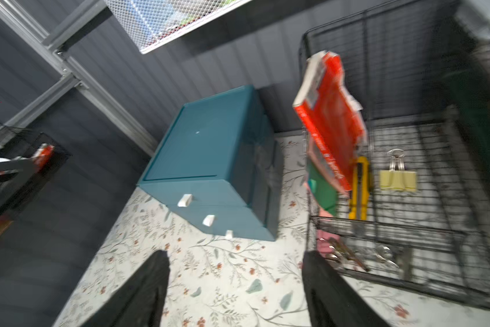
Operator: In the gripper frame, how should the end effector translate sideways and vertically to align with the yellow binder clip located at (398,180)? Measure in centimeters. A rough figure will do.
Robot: 30 centimeters right, 12 centimeters down
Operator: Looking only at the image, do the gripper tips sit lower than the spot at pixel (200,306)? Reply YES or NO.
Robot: NO
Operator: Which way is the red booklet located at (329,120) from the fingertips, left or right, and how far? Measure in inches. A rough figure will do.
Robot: 6 inches right
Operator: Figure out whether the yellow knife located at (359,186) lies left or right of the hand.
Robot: right
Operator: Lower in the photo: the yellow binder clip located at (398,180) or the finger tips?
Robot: the finger tips
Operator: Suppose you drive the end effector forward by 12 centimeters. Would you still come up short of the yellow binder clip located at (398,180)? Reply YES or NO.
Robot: YES
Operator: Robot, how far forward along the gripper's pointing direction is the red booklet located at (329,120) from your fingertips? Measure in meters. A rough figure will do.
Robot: about 0.25 meters
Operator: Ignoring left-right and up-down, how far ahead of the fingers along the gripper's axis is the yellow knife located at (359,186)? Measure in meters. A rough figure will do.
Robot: about 0.25 meters
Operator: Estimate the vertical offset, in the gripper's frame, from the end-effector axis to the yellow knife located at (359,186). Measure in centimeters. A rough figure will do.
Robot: 14 centimeters down
